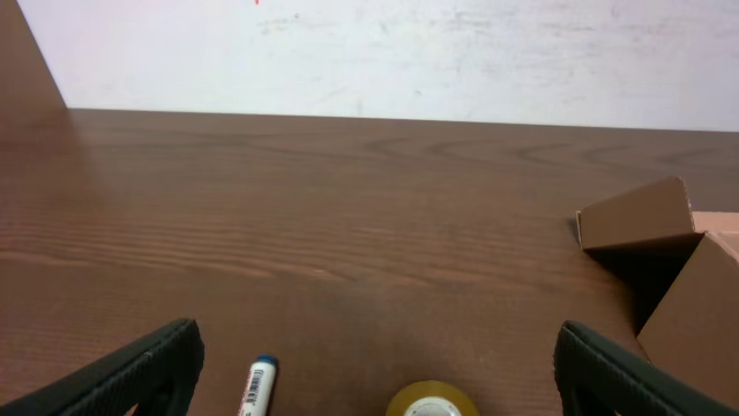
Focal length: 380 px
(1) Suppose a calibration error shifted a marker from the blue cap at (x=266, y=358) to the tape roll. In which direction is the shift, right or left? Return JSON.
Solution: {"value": "right"}
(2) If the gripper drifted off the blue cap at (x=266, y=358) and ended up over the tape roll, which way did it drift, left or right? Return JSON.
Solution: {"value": "right"}
